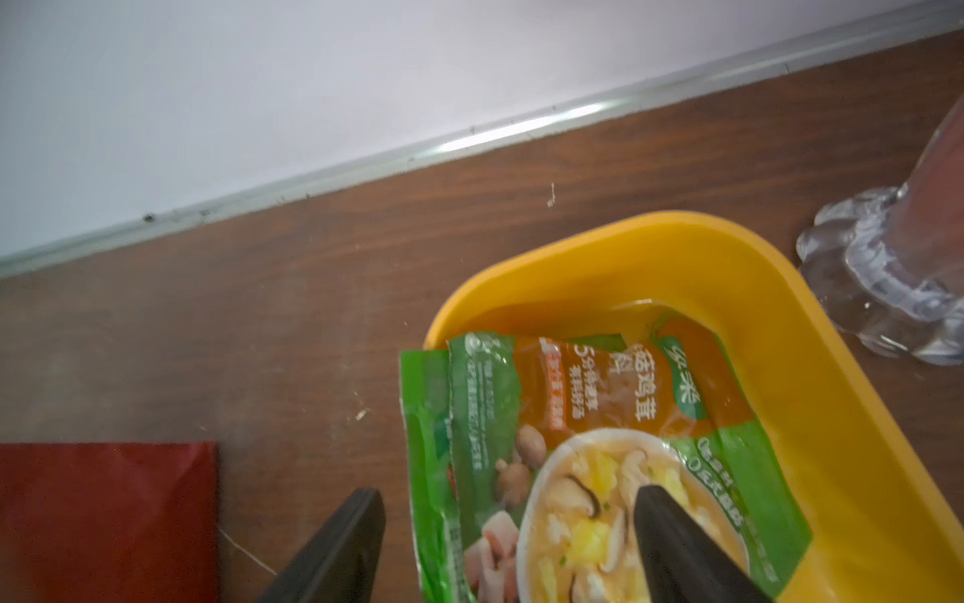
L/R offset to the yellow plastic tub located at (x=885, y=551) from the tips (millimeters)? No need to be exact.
Right 145 millimetres
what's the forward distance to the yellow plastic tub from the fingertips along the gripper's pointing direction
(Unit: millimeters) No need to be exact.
11 millimetres
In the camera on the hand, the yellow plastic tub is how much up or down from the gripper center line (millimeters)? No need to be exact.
Down 44 millimetres
